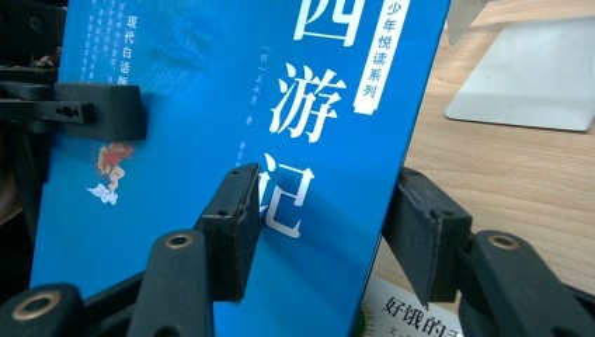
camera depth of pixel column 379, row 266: 7 inches
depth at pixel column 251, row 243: 3 inches
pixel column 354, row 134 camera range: 3 inches
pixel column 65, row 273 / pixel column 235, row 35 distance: 6 inches
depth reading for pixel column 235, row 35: 4 inches
